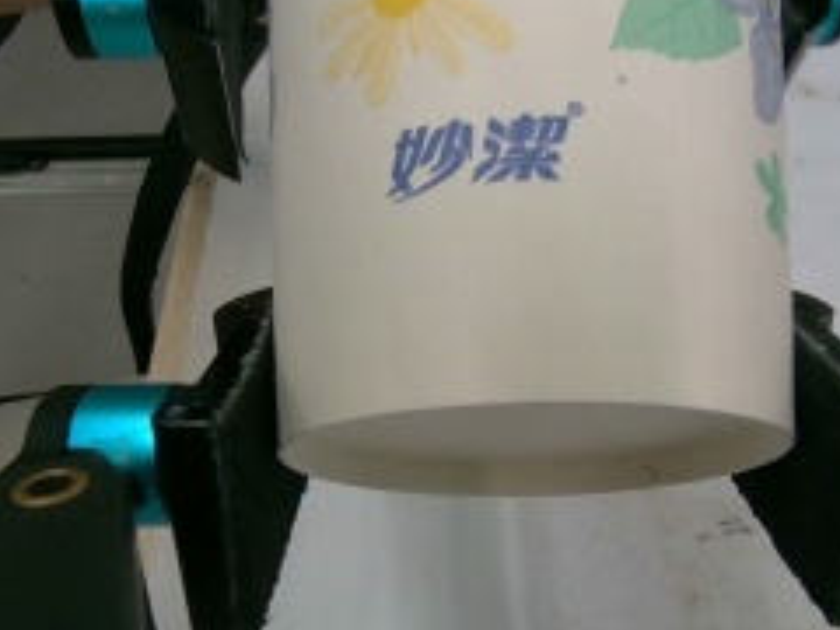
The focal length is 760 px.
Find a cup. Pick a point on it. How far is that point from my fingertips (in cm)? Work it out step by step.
Where the fingertips would meet: pixel (514, 425), depth ≈ 11.2 cm
Cup: pixel (526, 225), depth ≈ 6.9 cm
Ahead = object depth - fingertip depth = 6.9 - 11.2 = -4.3 cm
Right of the fingertips ≈ -0.2 cm
Down from the fingertips ≈ -2.0 cm
Distance = sqrt(ahead^2 + right^2 + down^2) = sqrt((-4.3)^2 + (-0.2)^2 + (-2.0)^2) = 4.7 cm
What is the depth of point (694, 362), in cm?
7.1
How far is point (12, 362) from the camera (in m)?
1.100
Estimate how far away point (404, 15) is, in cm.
7.2
